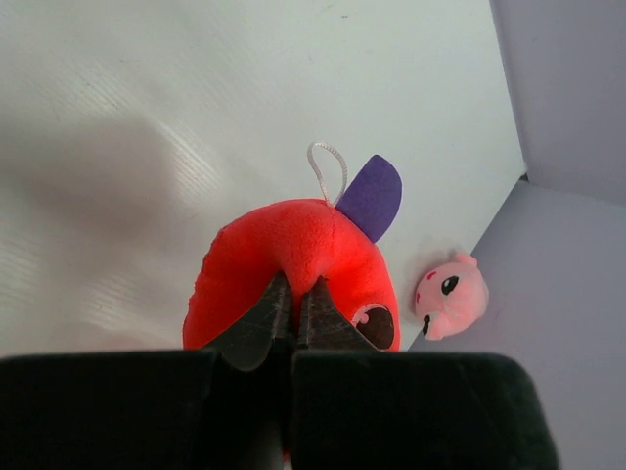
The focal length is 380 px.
Question: Depth of pixel (x=503, y=134) from the viewer? (Unit: centimeters)
Answer: 57.7 cm

Question: In this picture, how far from the camera is pixel (x=117, y=109)? (Unit: centimeters)
Answer: 24.4 cm

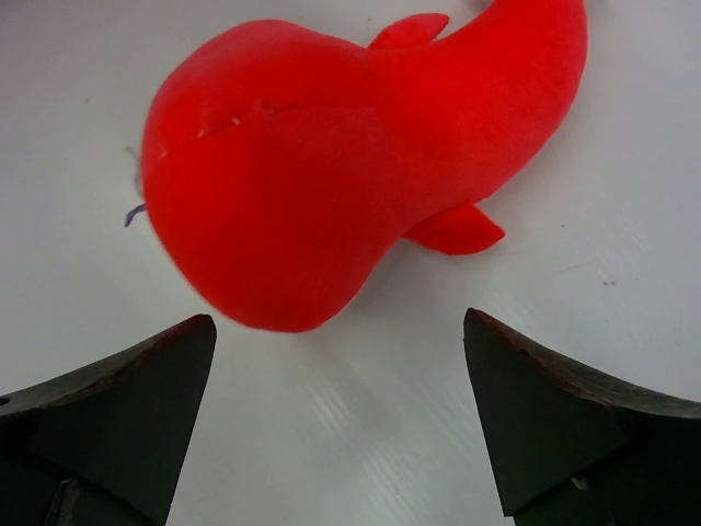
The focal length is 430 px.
Question: Depth of pixel (x=408, y=56) from the viewer? (Unit: centimeters)
Answer: 16.8 cm

Question: In this picture, how far from the camera is pixel (x=498, y=43)? (Unit: centimeters)
Answer: 17.0 cm

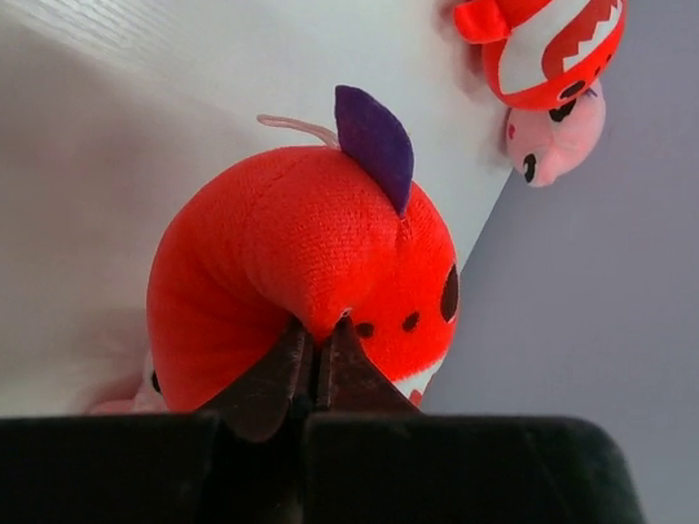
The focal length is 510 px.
Question: Depth of pixel (x=636, y=373) from the viewer? (Unit: centimeters)
Answer: 57.5 cm

Question: In this picture, how far from the camera is pixel (x=315, y=238)? (Unit: centimeters)
Answer: 13.0 cm

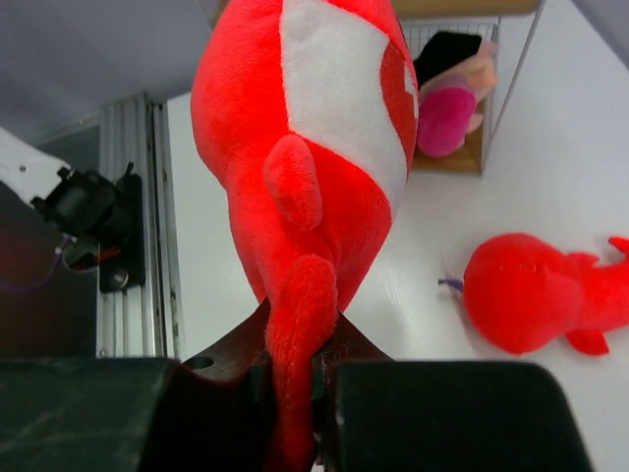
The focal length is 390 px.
Question: Depth of pixel (x=322, y=41) from the viewer? (Unit: centimeters)
Answer: 13.4 cm

Question: In this picture, how far from the camera is pixel (x=129, y=99)? (Unit: centimeters)
Answer: 73.2 cm

